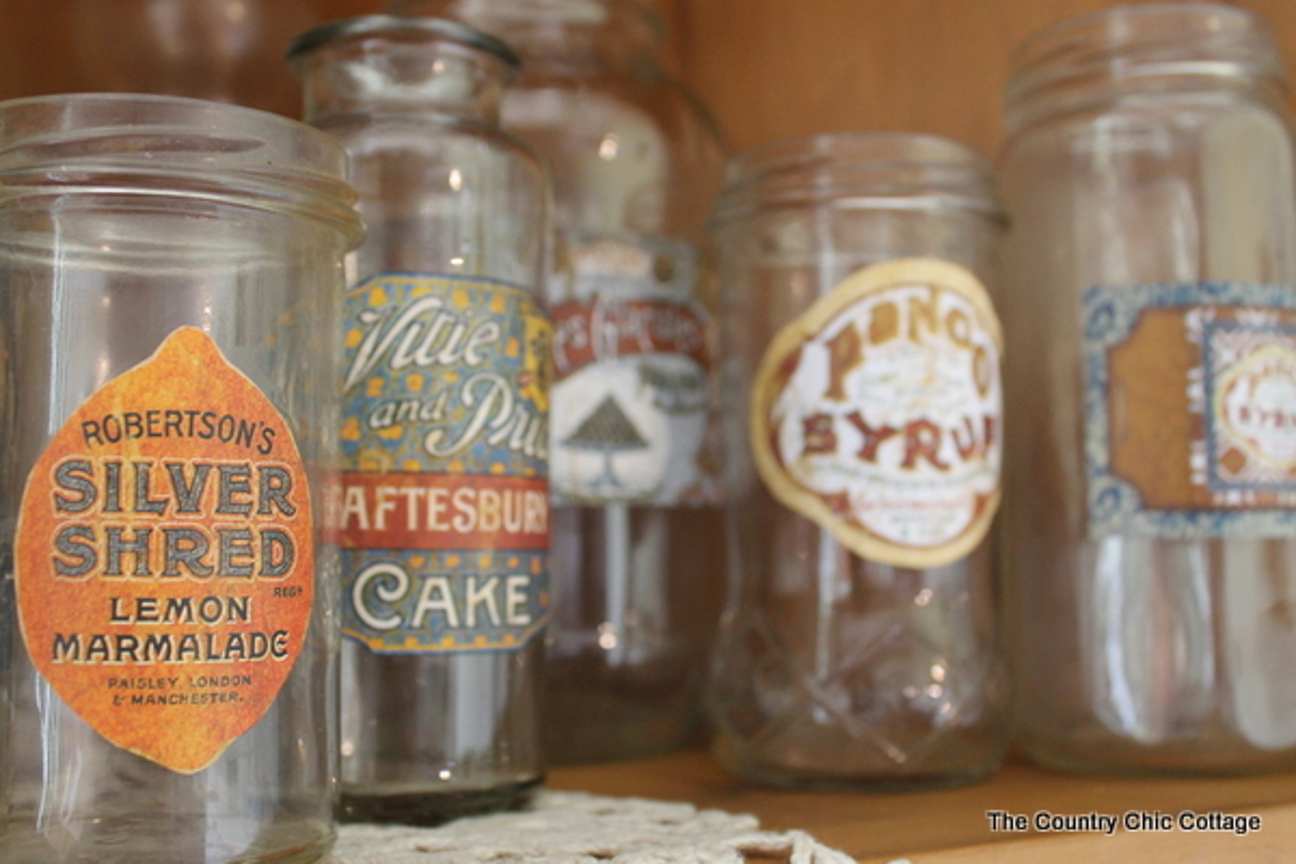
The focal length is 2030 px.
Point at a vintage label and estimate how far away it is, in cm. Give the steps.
Location: (167, 558)
Edges: (158, 761), (184, 329)
Apparent size = √((184 − 158)² + (761 − 329)²) = 433 px
Physical size ≈ 7.1 cm
Distance = focal length × physical size ÷ apparent size = 2030 × 7.1 ÷ 433 = 33.3 cm
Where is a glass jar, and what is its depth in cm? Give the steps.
Location: (435, 424)
Edges: (428, 22), (448, 813)
Apparent size = √((448 − 428)² + (813 − 22)²) = 791 px
Physical size ≈ 15.5 cm
Distance = focal length × physical size ÷ apparent size = 2030 × 15.5 ÷ 791 = 39.8 cm
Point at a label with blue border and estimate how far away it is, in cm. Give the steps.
Location: (443, 463)
Edges: (443, 277), (448, 649)
Apparent size = √((448 − 443)² + (649 − 277)²) = 372 px
Physical size ≈ 7.2 cm
Distance = focal length × physical size ÷ apparent size = 2030 × 7.2 ÷ 372 = 39.3 cm
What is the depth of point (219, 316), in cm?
34.8
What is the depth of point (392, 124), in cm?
41.1
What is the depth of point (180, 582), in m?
0.332
